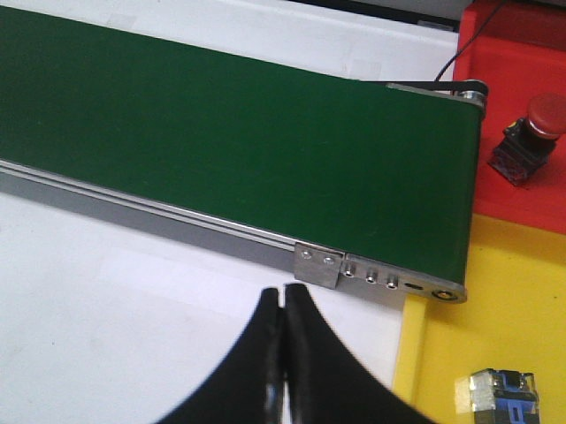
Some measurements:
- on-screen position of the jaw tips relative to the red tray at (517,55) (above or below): below
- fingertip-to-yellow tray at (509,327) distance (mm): 272
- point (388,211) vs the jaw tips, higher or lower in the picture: higher
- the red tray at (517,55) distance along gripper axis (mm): 372
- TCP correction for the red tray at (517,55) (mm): right by 243, up by 55
